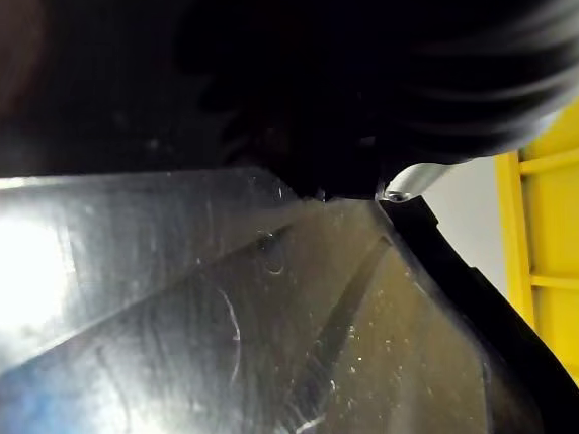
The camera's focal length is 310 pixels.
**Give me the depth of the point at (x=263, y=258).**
roughly 76 mm

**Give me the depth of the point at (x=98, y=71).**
roughly 91 mm

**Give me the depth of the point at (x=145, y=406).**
roughly 60 mm

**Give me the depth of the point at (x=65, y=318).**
roughly 62 mm

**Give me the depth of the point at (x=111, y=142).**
roughly 102 mm

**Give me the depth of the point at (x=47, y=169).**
roughly 87 mm

